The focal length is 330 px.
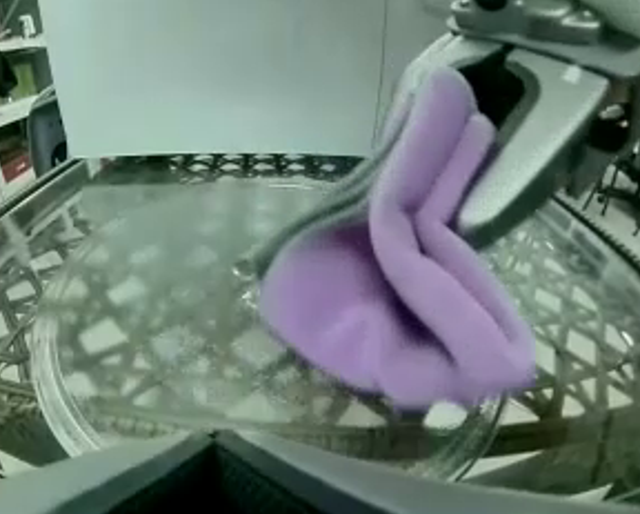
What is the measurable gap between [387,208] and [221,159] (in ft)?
0.947

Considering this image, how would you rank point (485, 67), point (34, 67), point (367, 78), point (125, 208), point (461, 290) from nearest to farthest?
point (461, 290), point (485, 67), point (125, 208), point (367, 78), point (34, 67)

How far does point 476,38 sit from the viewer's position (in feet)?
0.543

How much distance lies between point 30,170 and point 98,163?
6.700ft

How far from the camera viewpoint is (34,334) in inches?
5.38

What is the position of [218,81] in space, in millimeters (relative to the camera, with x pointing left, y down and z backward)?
(93, -180, -308)

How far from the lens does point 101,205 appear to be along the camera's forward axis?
270 mm

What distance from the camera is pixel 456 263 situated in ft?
0.393

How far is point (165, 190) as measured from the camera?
31.6 cm

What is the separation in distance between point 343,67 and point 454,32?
0.522 ft

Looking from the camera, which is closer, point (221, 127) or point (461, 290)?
point (461, 290)

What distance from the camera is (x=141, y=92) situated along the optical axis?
30.3cm

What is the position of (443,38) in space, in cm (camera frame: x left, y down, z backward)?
(-7.7, -12.2, -18.0)

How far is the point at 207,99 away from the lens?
0.316 metres

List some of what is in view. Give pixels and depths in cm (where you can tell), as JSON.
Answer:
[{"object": "glass plate", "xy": [152, 310]}, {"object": "cloth", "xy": [407, 277], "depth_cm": 11.7}]

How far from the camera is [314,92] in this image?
32.3 cm

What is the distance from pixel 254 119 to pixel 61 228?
8.64 inches

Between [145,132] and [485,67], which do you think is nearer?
[485,67]
